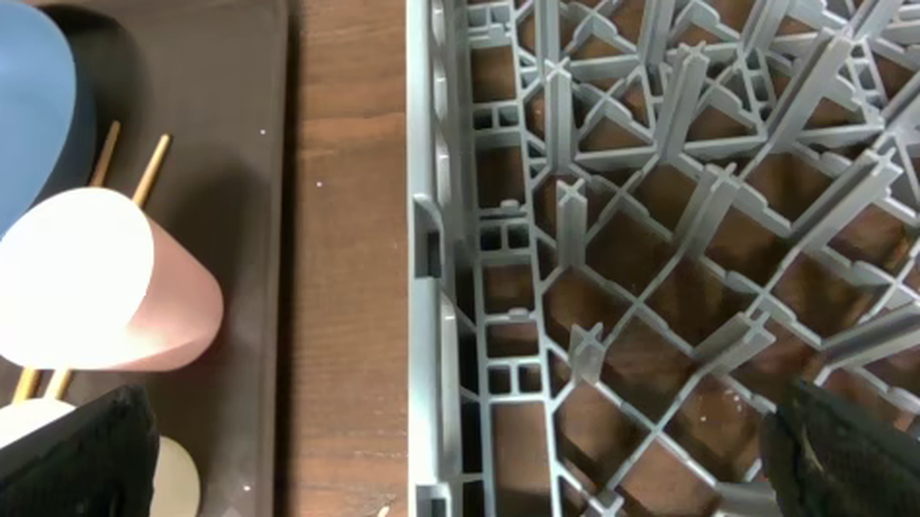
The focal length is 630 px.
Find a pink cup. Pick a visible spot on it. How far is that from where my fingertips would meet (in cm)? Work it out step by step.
Where the fingertips would meet: pixel (449, 438), depth ≈ 9.5 cm
Pink cup: pixel (100, 296), depth ≈ 25.1 cm
Ahead = object depth - fingertip depth = 25.1 - 9.5 = 15.6 cm
Right of the fingertips ≈ -14.0 cm
Down from the fingertips ≈ 0.1 cm
Total distance = √(ahead² + right² + down²) = √(15.6² + (-14.0)² + 0.1²) = 21.0 cm
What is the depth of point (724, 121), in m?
0.316
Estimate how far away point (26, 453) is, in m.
0.070
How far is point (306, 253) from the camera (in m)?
0.339
